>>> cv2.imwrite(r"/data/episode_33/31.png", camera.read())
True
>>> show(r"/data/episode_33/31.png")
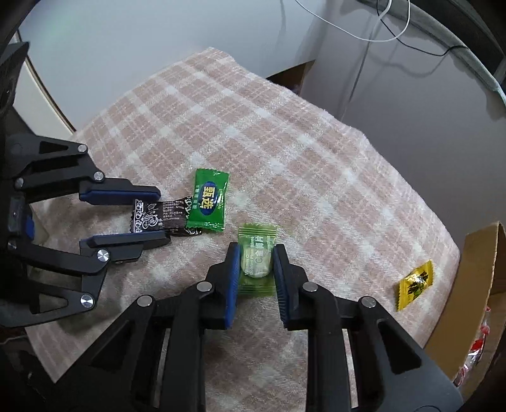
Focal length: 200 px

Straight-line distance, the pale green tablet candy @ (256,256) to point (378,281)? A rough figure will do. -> Around 10 centimeters
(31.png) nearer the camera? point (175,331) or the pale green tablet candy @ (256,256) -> Point (175,331)
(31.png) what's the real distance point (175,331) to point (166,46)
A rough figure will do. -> Around 29 centimeters
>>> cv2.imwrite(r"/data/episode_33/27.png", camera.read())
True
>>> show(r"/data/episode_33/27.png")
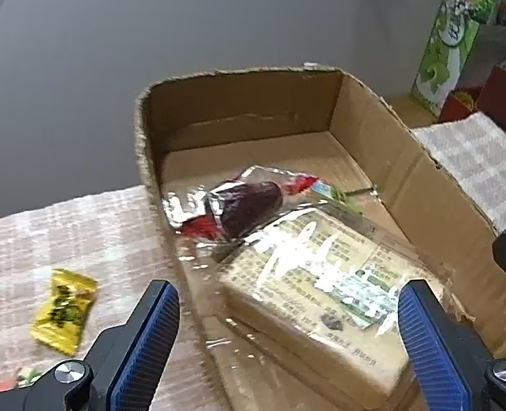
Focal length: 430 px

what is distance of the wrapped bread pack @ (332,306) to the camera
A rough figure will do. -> Around 20 centimeters
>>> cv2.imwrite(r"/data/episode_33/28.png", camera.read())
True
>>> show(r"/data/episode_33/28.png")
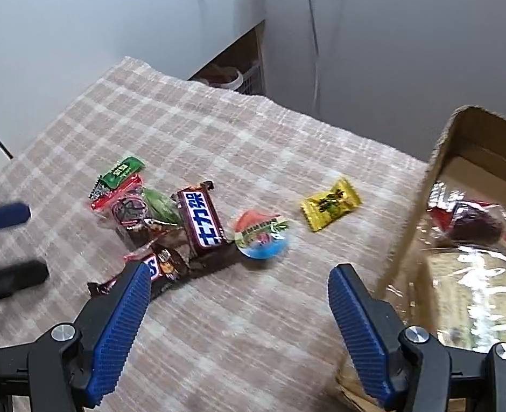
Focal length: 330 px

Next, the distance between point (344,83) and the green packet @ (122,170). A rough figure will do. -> Around 59 centimeters
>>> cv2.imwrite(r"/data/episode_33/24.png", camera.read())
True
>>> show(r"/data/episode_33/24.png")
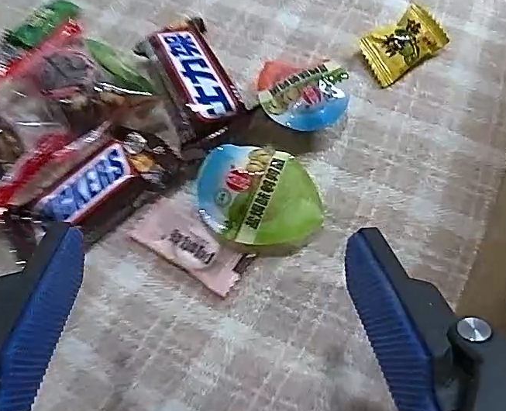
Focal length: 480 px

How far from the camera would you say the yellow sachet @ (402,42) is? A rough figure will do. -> Around 22 centimeters
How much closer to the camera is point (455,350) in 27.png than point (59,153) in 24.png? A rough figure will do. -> 11 centimeters
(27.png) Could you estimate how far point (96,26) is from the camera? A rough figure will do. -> Around 55 centimeters
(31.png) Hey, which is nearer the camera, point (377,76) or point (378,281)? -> Point (378,281)
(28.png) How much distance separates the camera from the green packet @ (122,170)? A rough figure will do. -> Around 30 centimeters
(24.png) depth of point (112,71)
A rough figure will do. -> Around 21 centimeters
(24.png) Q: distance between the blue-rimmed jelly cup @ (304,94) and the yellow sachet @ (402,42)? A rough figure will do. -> Around 6 centimeters
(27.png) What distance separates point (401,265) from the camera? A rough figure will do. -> Around 22 centimeters
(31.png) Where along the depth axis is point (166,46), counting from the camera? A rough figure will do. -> Around 18 centimeters
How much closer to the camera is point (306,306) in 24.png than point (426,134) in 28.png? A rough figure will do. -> 49 centimeters
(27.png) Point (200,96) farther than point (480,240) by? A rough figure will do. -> Around 8 centimeters
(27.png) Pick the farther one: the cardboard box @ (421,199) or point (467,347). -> The cardboard box @ (421,199)
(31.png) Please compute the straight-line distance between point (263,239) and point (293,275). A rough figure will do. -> Around 4 centimeters
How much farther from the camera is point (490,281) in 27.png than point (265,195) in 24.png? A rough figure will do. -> 3 centimeters
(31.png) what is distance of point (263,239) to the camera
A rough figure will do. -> Around 12 centimeters
